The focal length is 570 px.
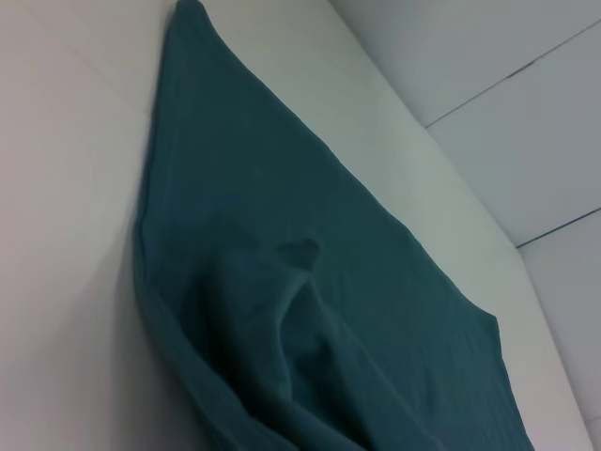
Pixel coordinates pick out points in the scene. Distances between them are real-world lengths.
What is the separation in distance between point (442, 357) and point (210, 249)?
0.30 meters

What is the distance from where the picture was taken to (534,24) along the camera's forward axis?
2.716 feet

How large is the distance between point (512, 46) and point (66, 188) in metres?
0.78

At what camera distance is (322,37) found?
2.297 ft

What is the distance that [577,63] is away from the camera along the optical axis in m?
0.87

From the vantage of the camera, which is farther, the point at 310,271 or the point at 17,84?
the point at 310,271

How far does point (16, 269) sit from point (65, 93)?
0.10 m

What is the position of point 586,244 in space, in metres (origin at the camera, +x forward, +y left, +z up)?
(1.073, -0.542, -0.028)

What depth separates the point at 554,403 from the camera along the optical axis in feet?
2.63

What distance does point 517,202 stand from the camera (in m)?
1.07

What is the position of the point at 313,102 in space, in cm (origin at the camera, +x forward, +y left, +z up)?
(56.0, -1.9, 12.4)

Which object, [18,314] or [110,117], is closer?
[18,314]

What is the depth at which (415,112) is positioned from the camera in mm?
919

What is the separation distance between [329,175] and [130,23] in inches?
8.31

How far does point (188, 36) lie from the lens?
15.62 inches

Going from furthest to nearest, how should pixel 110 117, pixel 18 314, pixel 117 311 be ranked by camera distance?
pixel 110 117
pixel 117 311
pixel 18 314

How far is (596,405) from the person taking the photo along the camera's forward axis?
0.92 m

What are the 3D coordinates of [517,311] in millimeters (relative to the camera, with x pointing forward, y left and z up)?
(883, -342, -126)

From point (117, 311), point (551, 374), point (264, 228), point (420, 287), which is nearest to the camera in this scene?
point (117, 311)

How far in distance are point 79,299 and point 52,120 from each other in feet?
0.28

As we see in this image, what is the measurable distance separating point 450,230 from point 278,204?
1.439 ft

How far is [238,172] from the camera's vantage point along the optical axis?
0.36 m
